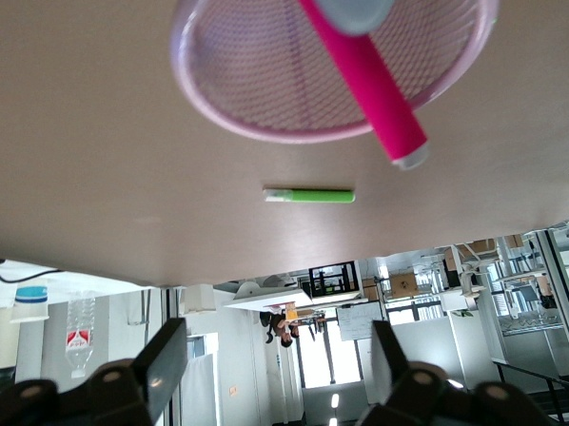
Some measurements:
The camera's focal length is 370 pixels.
Looking at the image, how far left or right of the fingertips is the magenta pen @ column 366, row 79? Give it in mm. A rough figure will do. Leave out the unit. Positive means left.
-30
Aligning with the holder @ column 247, row 73. Lateral correction? Vertical correction? Give it in mm. A rough figure will do. Leave out the unit. Count left and up as positive.
[11, 108]
Can you tell how far the holder @ column 247, row 73 is from the camera? Give it in mm. A rough figure will do. Leave out the unit.
133
